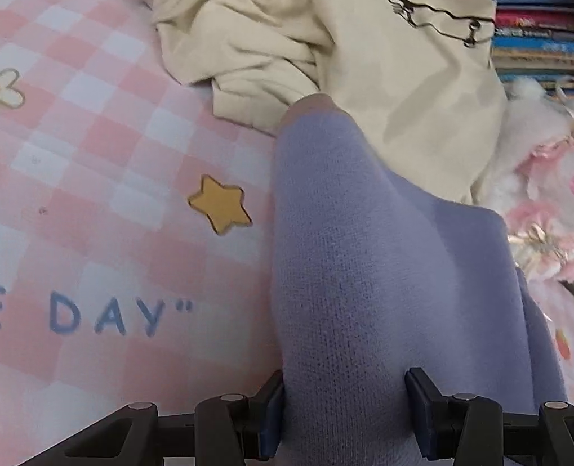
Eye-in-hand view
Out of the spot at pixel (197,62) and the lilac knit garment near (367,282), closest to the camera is the lilac knit garment near (367,282).
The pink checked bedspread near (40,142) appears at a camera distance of 0.169 meters.
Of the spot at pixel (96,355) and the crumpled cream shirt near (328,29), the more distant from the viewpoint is the crumpled cream shirt near (328,29).
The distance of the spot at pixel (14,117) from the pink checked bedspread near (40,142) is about 0.021 meters.
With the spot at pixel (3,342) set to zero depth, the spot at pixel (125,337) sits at 0.029 meters.
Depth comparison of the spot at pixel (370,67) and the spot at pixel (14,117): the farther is the spot at pixel (370,67).
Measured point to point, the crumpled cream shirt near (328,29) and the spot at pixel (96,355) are 0.229 meters apart.
